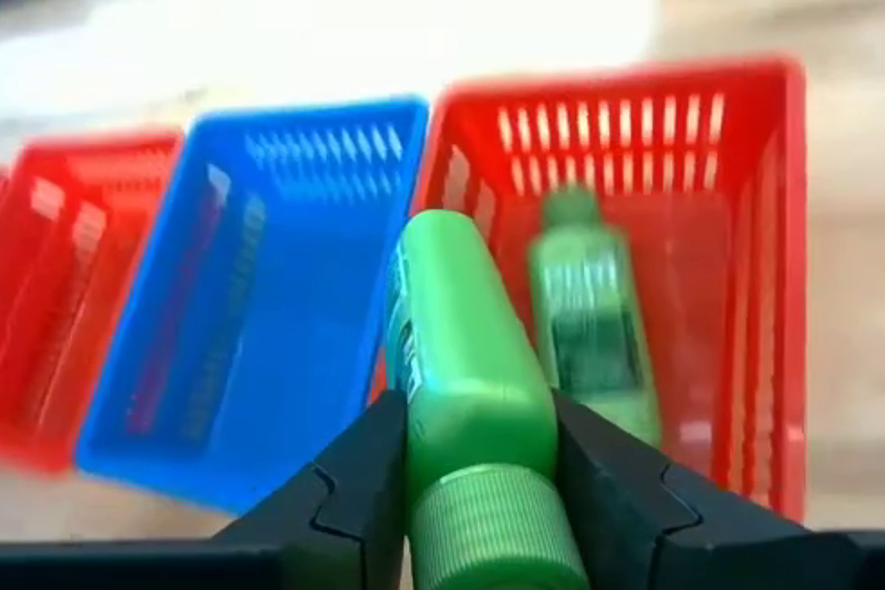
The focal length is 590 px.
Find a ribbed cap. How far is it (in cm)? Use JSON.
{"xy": [498, 571], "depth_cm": 7.1}
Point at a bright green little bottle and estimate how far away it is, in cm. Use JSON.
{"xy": [586, 313], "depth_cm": 19.3}
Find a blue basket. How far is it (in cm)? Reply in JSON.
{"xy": [238, 367], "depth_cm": 27.0}
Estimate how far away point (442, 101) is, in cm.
20.7
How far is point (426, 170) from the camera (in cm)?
20.2
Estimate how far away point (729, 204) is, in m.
0.210
